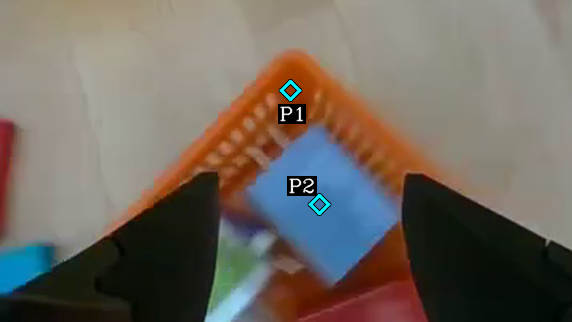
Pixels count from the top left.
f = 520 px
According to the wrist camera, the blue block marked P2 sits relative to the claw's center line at 62mm down.
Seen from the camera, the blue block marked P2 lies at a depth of 224mm.
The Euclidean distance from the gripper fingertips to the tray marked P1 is 118mm.
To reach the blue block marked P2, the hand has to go right.
